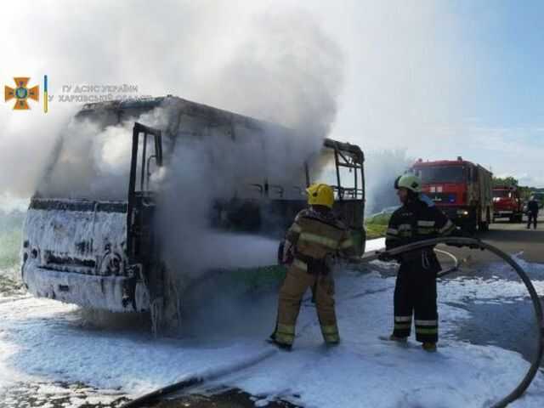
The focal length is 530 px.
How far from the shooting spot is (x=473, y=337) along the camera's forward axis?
5613 mm

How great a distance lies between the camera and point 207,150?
18.4 feet

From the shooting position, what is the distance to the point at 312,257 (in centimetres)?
480

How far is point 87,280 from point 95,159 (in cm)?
135

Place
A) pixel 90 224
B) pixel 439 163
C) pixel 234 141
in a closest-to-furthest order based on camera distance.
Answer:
pixel 90 224 → pixel 234 141 → pixel 439 163

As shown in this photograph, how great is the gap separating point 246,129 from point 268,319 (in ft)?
7.42

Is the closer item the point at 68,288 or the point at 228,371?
the point at 228,371

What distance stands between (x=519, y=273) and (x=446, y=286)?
4.22 m

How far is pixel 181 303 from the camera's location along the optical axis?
17.4ft

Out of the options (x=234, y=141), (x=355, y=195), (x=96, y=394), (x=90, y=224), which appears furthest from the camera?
(x=355, y=195)

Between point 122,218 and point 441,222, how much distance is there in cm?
302

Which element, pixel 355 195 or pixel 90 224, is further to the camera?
pixel 355 195

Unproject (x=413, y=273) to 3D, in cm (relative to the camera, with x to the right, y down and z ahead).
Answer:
(137, 67, 513)

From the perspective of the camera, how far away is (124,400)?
3.67m

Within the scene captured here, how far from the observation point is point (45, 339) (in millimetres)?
4938

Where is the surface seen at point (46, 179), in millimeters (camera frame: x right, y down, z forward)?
(-2465, -265, 5770)

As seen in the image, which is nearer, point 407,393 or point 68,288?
point 407,393

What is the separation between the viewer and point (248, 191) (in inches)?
244

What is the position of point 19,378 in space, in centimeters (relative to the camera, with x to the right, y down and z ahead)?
(-193, 133, 402)

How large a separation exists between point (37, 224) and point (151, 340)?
1.68m

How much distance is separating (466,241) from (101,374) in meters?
3.28

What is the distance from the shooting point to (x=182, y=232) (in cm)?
513

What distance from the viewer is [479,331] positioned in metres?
5.85
